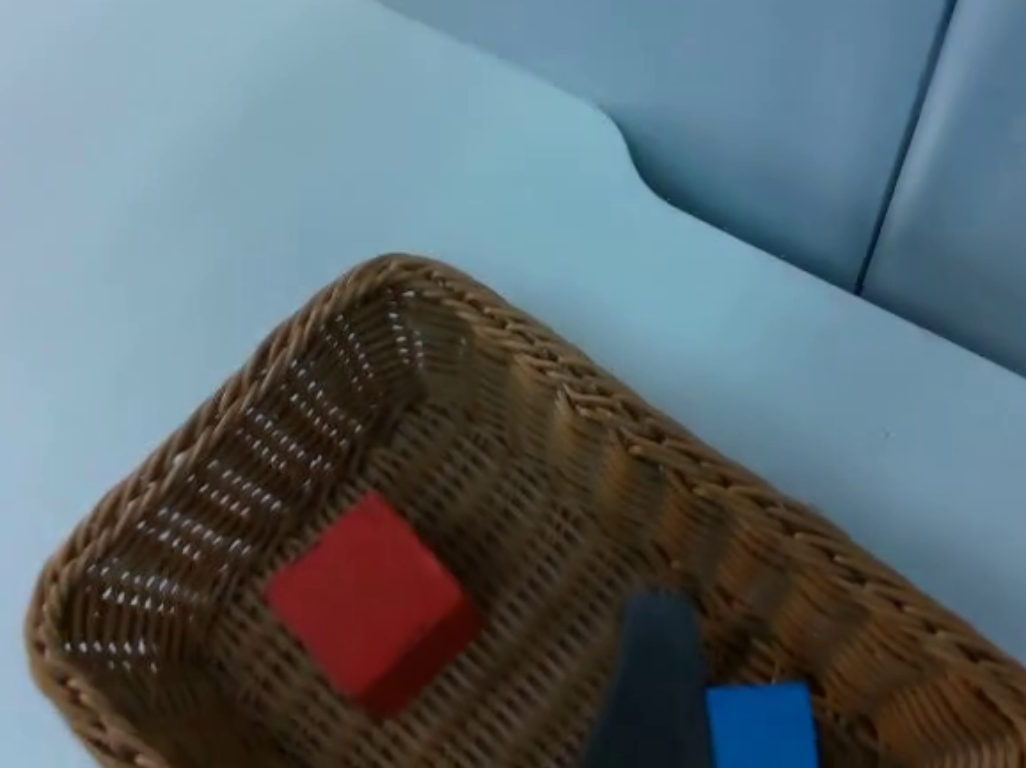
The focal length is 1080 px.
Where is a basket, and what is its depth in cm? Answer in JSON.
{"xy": [520, 362], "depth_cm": 38.2}
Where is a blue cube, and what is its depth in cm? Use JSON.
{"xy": [762, 728], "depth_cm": 31.7}
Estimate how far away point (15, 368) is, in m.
0.467
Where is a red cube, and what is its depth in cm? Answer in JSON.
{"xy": [368, 598], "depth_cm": 34.8}
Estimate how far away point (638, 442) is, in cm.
36.0
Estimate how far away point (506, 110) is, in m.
0.498
